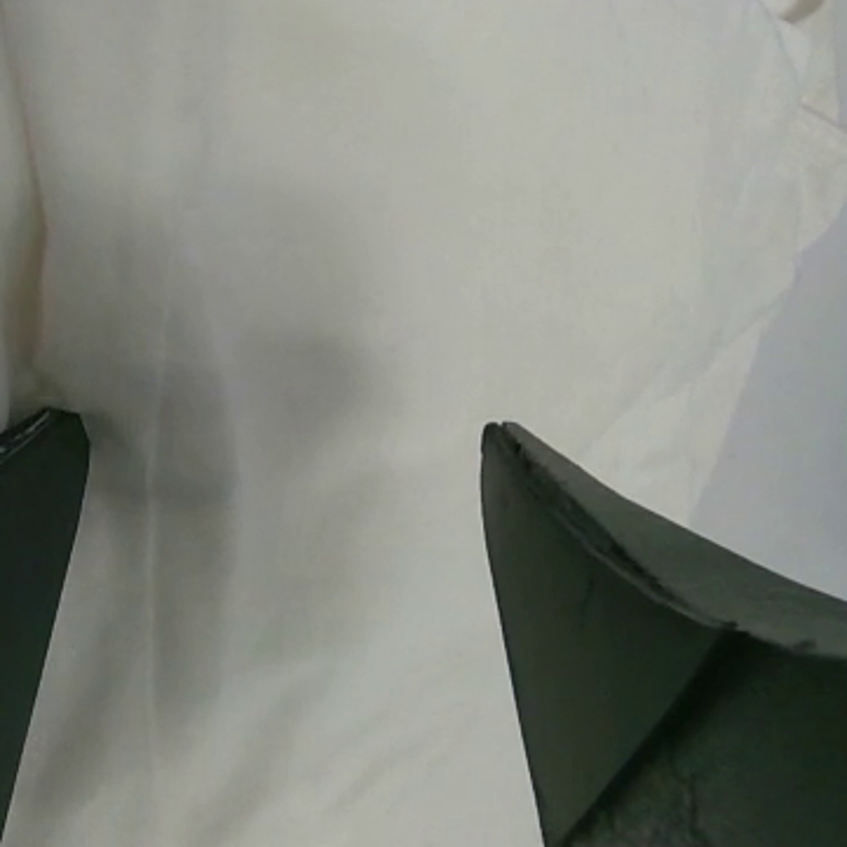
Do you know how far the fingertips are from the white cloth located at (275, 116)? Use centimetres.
6 centimetres from the fingertips.
